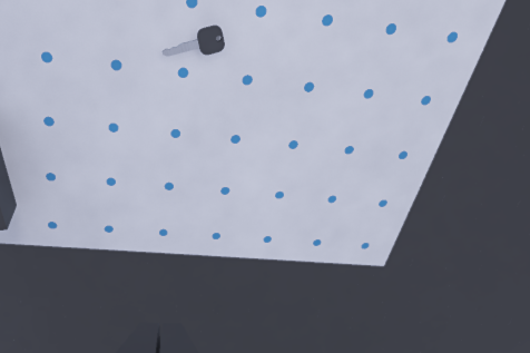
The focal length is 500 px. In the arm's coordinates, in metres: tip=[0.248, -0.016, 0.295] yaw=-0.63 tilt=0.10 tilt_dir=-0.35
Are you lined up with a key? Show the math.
Key: at (202, 42)
Going straight down, the gripper lands at: (153, 49)
Error right in the picture ≈ 0.034 m
Error up in the picture ≈ 0.005 m
Picture right, in the arm's axes = (cos(yaw), sin(yaw)) = (cos(-0.63), sin(-0.63)) = (0.808, -0.589)
Picture up, in the arm's axes = (-sin(yaw), cos(yaw)) = (0.589, 0.808)
Move = error right * picture right + error up * picture up = 0.034 * (0.808, -0.589) + 0.005 * (0.589, 0.808) = (0.030, -0.016) m
Goal = tip + move = (0.248, -0.016) + (0.030, -0.016) = (0.278, -0.032) m
Distance to move = sqrt(0.030^2 + (-0.016)^2) = 0.034 m
Lined up (within 0.02 m)? 0.034 >= 0.02, so no
